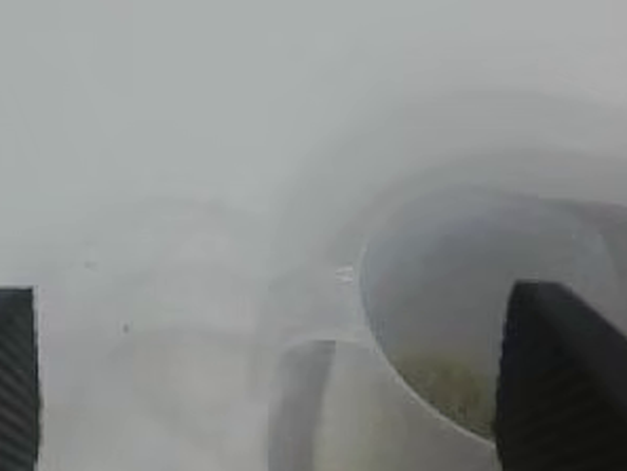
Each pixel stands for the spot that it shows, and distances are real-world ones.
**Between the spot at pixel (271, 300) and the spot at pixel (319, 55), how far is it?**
12.0 cm

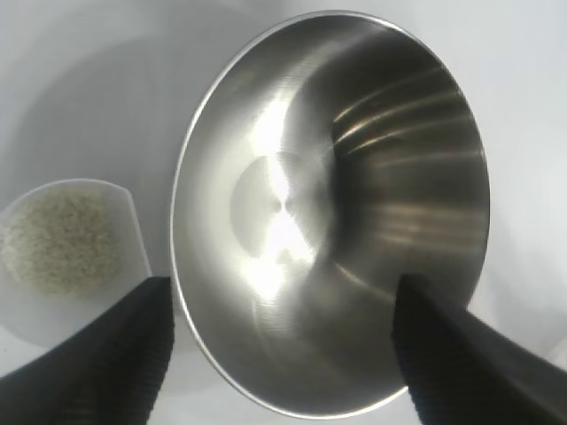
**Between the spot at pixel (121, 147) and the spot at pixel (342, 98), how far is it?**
13.2 cm

